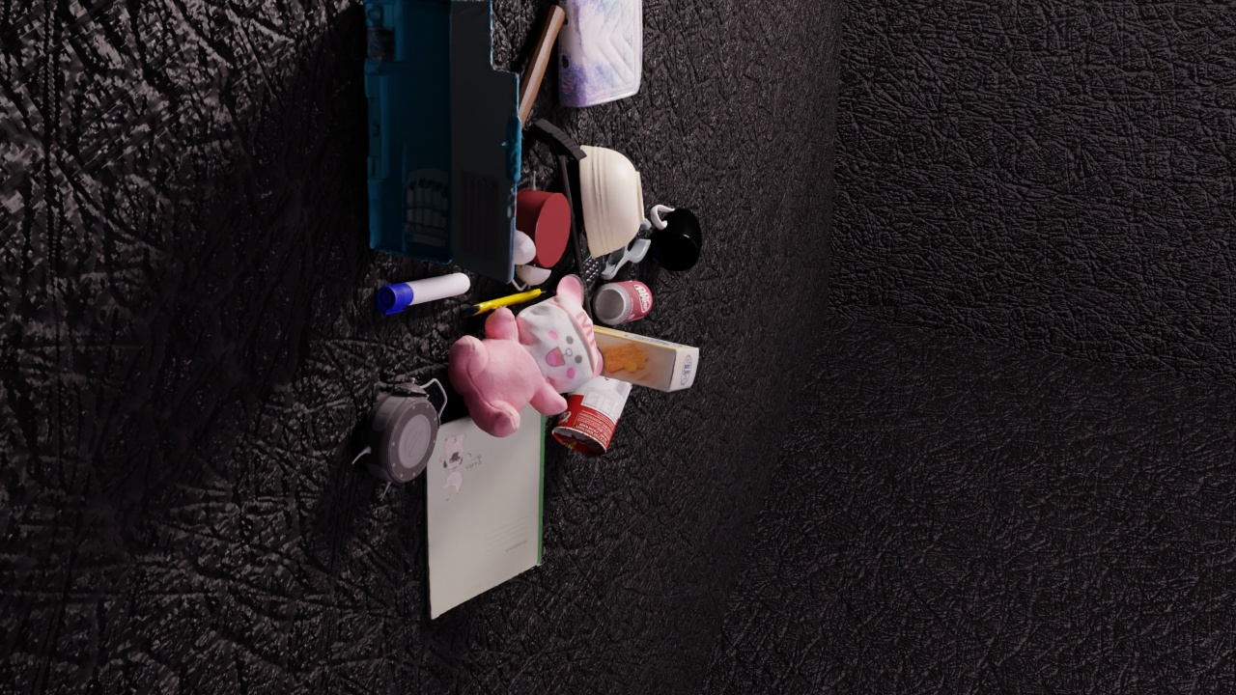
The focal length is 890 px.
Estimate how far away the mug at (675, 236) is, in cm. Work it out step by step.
Edge pixels: (676, 208), (675, 272)
Actual span ~ 11.1 cm
Apparent span = sqrt((676 - 675)**2 + (272 - 208)**2) = 64 px
Distance from the camera = focal length * actual span / apparent span = 890 * 11.1 / 64 = 154.4 cm
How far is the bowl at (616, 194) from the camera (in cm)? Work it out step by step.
Edge pixels: (593, 146), (605, 255)
Actual span ~ 14.9 cm
Apparent span = sqrt((605 - 593)**2 + (255 - 146)**2) = 110 px
Distance from the camera = focal length * actual span / apparent span = 890 * 14.9 / 110 = 120.6 cm
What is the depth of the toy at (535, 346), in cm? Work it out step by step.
Edge pixels: (454, 389), (592, 322)
Actual span ~ 18.3 cm
Apparent span = sqrt((592 - 454)**2 + (389 - 322)**2) = 153 px
Distance from the camera = focal length * actual span / apparent span = 890 * 18.3 / 153 = 106.5 cm
